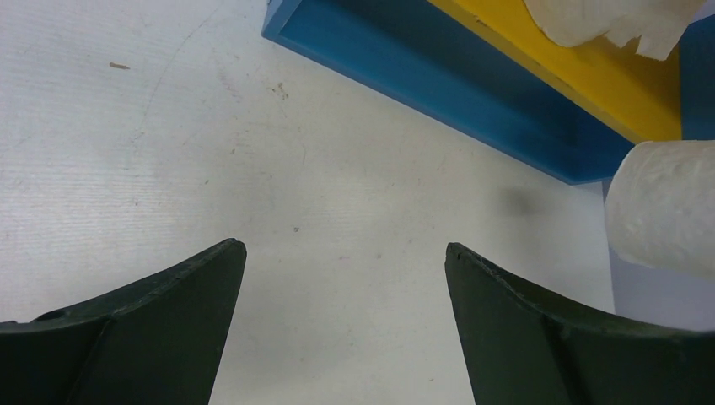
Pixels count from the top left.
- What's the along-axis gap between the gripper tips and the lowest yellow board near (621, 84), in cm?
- 26.5 cm.
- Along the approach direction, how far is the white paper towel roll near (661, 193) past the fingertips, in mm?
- 106 mm.
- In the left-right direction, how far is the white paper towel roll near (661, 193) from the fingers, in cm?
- 24.1 cm to the right.
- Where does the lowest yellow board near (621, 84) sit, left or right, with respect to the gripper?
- Right.
